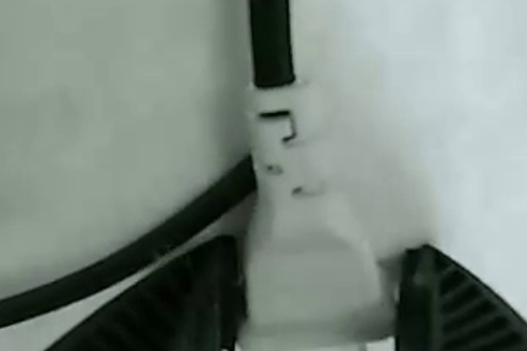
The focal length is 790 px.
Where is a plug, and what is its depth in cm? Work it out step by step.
Pixel: (313, 273)
Endpoints: (316, 99), (316, 346)
Size in the image = 346 − 99 = 247 px
Real size ≈ 3.7 cm
Distance = focal length × real size / size in the image = 790 × 3.7 / 247 = 11.8 cm
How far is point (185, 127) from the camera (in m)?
0.11
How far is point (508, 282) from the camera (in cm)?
12.1
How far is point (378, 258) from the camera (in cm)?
11.8
